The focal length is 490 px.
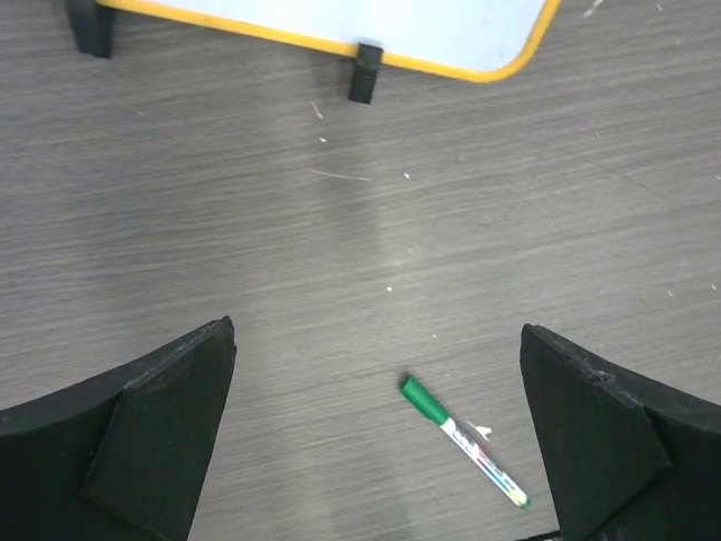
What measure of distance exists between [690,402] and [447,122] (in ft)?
0.812

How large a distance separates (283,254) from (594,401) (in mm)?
236

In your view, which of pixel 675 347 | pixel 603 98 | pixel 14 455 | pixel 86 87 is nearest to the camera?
pixel 14 455

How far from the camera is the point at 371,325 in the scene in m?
0.322

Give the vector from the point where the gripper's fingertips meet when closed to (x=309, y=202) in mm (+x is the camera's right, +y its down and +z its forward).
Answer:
(-36, -61, 154)

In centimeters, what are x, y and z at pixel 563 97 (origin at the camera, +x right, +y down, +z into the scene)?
(13.0, -11.0, 30.3)

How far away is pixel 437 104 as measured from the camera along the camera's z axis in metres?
0.298

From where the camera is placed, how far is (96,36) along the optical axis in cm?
25.0

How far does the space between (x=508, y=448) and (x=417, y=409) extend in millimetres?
78

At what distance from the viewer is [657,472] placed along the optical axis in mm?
72

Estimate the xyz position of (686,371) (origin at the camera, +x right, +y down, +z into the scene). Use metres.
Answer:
(0.246, 0.076, 0.351)

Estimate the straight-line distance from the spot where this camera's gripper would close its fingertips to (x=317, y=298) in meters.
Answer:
0.169

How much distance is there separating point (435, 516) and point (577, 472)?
289 mm

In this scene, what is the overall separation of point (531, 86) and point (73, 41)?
266 millimetres

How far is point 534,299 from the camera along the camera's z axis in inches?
12.94

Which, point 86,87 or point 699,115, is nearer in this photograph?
point 86,87

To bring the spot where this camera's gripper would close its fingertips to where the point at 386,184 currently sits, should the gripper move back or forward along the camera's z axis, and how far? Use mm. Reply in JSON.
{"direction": "forward", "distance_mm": 156}

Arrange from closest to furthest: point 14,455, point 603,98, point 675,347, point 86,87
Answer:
1. point 14,455
2. point 86,87
3. point 603,98
4. point 675,347

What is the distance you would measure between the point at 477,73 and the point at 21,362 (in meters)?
0.319

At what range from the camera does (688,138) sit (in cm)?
31.5

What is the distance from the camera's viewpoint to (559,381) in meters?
0.114

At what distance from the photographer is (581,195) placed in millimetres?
317

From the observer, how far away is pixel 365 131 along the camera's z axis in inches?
11.70

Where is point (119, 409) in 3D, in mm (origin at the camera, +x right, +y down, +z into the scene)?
(-42, 24, 86)

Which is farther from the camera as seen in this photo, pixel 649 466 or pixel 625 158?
pixel 625 158

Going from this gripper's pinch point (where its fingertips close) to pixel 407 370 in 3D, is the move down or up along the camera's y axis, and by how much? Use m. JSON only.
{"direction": "down", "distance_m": 0.049}

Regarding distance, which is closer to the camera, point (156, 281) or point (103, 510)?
point (103, 510)
